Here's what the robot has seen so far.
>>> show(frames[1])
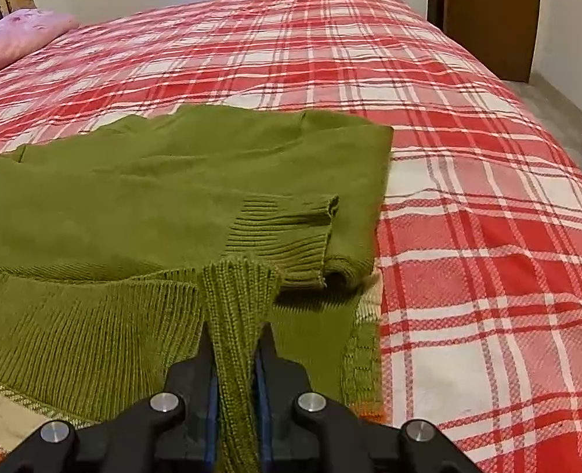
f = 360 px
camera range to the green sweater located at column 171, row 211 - 10 in
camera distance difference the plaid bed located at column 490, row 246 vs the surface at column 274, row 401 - 6 in
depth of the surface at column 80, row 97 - 19 in
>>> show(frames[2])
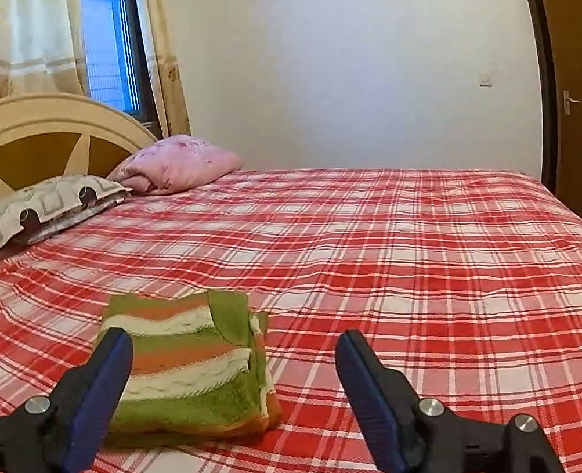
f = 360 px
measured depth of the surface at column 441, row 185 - 48 in
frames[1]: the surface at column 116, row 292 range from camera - 8 in
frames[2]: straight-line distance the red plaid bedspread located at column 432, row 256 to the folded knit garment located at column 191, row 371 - 20 in
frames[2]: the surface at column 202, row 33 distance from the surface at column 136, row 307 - 99 in
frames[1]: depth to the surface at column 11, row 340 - 7 in
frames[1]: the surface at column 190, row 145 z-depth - 12 in
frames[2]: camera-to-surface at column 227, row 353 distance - 14 in
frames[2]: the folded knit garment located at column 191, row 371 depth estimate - 14 in
